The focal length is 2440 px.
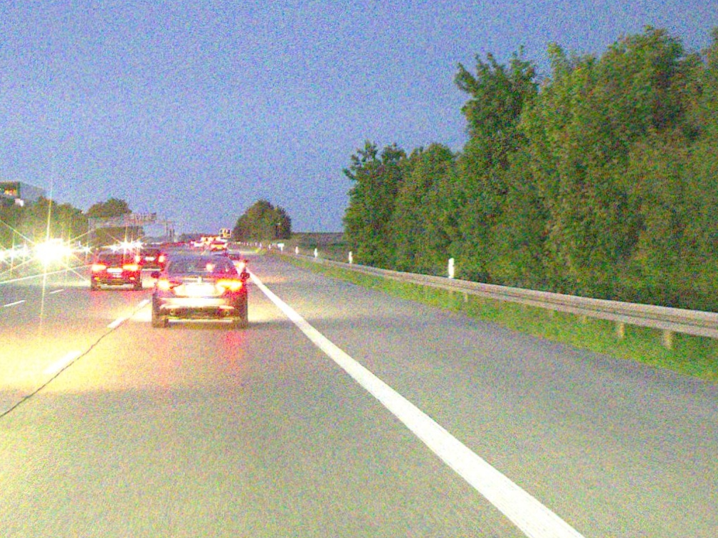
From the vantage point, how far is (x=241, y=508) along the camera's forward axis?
14.5 m

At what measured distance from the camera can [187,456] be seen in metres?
18.1

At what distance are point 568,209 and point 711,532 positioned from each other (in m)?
52.6

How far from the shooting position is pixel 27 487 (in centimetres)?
1552

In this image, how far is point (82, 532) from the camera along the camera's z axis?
13.1m

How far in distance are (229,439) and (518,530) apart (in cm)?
669

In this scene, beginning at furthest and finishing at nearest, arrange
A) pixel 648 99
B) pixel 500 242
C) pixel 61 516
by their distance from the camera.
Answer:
pixel 500 242 → pixel 648 99 → pixel 61 516

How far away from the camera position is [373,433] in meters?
20.2

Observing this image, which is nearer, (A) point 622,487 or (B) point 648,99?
(A) point 622,487

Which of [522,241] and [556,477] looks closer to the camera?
[556,477]

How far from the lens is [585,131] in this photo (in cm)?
5869

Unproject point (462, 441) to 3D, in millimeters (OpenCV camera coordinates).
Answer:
(822, 1370, 19483)

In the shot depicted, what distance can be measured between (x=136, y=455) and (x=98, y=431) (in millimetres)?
2574

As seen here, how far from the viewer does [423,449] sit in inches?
740

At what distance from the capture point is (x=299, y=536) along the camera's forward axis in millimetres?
13042

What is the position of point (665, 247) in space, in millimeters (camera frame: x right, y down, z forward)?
(6305, -436, 50451)

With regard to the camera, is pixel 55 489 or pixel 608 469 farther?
pixel 608 469

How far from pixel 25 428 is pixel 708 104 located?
103ft

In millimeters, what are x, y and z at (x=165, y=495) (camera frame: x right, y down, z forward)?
(-1203, 1407, 15145)

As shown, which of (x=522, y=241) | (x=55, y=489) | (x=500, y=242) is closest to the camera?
(x=55, y=489)

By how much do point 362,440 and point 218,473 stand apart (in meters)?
3.10

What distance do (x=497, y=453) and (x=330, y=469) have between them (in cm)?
182

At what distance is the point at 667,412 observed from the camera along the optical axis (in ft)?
76.4
